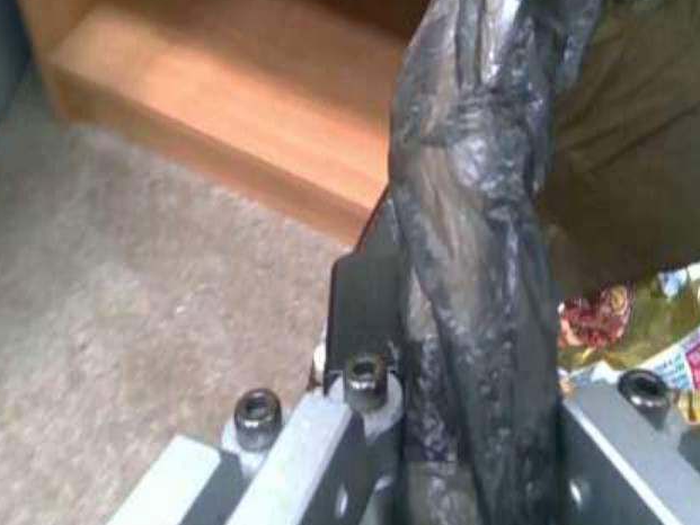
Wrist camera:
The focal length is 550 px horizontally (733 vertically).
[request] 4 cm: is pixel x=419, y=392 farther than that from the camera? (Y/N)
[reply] Y.
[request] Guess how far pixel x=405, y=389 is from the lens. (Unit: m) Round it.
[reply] The distance from the camera to pixel x=405, y=389 is 0.10 m.
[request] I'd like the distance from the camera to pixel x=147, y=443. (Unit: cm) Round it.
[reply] Pixel x=147, y=443 sits 45 cm from the camera.
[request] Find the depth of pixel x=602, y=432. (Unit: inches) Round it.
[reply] The camera is separated from pixel x=602, y=432 by 3 in.
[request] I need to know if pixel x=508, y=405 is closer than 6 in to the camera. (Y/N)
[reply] Y.
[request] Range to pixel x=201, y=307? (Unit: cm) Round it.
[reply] Pixel x=201, y=307 appears at a camera distance of 52 cm.
